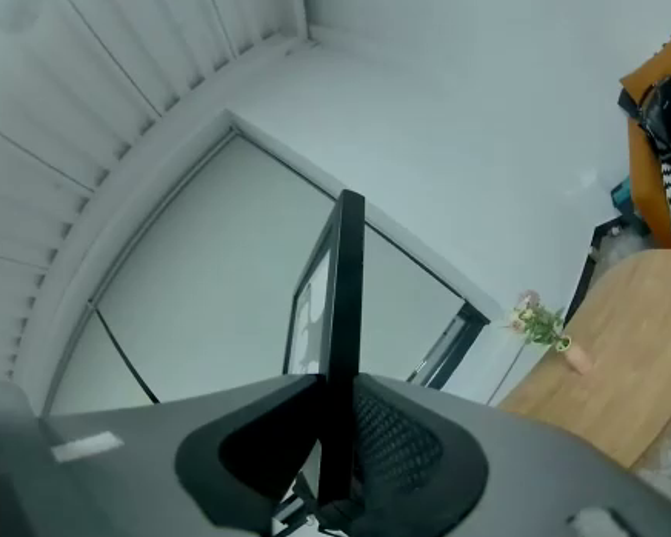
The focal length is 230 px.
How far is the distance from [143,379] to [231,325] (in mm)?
760

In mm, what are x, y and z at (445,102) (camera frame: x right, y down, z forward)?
(683, -1029, 1167)

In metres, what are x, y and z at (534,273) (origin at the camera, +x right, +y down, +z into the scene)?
(1.005, 0.031, 0.959)

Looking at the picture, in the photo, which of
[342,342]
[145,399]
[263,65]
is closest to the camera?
[342,342]

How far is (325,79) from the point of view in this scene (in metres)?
1.254

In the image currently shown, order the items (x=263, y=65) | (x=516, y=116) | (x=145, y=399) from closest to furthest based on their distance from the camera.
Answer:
(x=516, y=116) < (x=145, y=399) < (x=263, y=65)

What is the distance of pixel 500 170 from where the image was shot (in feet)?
3.489

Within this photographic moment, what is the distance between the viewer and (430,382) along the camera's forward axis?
1211mm

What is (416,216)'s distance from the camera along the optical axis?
3.463ft

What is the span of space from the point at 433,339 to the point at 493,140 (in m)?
1.195

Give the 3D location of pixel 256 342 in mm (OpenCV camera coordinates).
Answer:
(-421, 395, 1177)

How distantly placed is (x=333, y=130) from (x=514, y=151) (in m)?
1.085

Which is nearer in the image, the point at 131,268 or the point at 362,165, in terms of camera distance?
the point at 362,165

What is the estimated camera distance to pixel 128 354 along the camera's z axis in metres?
1.187

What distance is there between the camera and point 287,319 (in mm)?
1193

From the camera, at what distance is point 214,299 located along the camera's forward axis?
4.028ft

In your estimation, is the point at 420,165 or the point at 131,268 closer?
the point at 420,165

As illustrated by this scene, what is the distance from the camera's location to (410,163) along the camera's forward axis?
1.104 meters

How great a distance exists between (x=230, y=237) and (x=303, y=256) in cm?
46.4

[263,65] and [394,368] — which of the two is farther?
[263,65]

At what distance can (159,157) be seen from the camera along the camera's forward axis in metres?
1.163

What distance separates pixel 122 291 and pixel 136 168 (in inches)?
32.55

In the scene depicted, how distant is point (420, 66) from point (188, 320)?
2.096 metres
